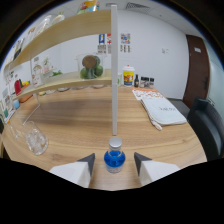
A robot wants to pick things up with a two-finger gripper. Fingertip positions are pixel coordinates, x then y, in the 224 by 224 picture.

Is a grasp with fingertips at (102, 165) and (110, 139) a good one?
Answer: Yes

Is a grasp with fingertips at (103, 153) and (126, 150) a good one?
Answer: Yes

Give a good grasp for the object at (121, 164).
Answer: [[98, 152], [131, 154]]

